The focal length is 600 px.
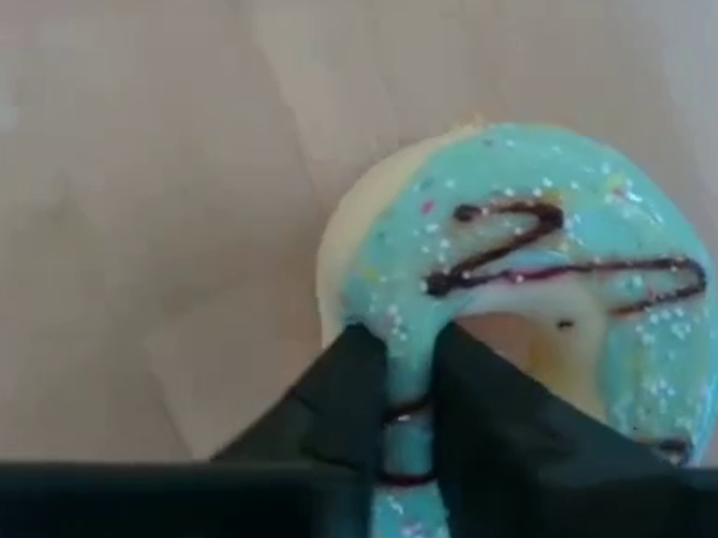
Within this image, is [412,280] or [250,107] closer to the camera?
[412,280]

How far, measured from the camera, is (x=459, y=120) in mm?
141

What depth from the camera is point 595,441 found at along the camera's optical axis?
0.07 meters

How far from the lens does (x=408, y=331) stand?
0.319 feet

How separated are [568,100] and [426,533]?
0.11 meters

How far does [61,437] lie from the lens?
4.68 inches

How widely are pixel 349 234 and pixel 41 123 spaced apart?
0.07 meters

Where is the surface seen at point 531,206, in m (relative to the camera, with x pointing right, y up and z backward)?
(0.030, 0.011, -0.103)

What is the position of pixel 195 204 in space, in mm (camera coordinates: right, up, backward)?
(-35, 14, -124)

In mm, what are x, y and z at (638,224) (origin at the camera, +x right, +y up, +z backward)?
(51, 8, -109)

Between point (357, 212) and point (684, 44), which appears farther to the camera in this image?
point (684, 44)

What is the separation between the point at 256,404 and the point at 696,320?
0.09 m

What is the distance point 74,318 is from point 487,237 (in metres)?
0.08

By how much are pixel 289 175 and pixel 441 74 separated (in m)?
0.04

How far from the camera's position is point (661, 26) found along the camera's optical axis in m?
0.16

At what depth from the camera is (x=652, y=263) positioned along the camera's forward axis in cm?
11.0

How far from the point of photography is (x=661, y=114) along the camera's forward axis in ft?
0.52

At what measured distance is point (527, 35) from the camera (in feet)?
0.48

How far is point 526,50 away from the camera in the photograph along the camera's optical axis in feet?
0.48

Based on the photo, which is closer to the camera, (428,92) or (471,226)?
(471,226)

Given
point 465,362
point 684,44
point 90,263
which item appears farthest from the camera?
point 684,44

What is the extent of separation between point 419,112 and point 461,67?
0.02 meters

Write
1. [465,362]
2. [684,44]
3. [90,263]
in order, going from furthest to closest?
[684,44] > [90,263] > [465,362]
